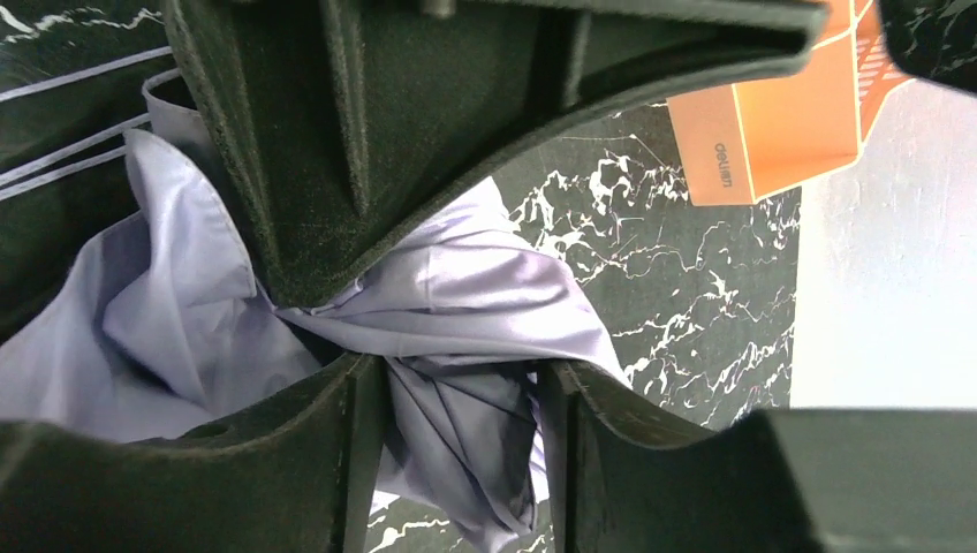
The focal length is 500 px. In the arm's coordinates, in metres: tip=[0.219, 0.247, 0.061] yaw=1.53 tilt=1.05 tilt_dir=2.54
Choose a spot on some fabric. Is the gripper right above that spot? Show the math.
Fabric: at (160, 345)
Where the gripper would land: (375, 324)
Gap right in the picture ≈ -0.074 m
Gap up in the picture ≈ 0.005 m, after correcting for the viewing angle (in raw pixels, the point is below the landing spot)
Picture right, in the arm's axes = (cos(yaw), sin(yaw)) = (cos(1.53), sin(1.53)) = (0.041, 0.999)
Picture up, in the arm's axes = (-sin(yaw), cos(yaw)) = (-0.999, 0.041)
Move = gap right × picture right + gap up × picture up = -0.074 × (0.041, 0.999) + 0.005 × (-0.999, 0.041) = (-0.008, -0.074) m
Target = tip + move = (0.219, 0.247) + (-0.008, -0.074) = (0.211, 0.173) m
Length of the move = √((-0.008)² + (-0.074)²) = 0.074 m
Lined up (within 0.02 m)? 0.074 ≥ 0.02, so no
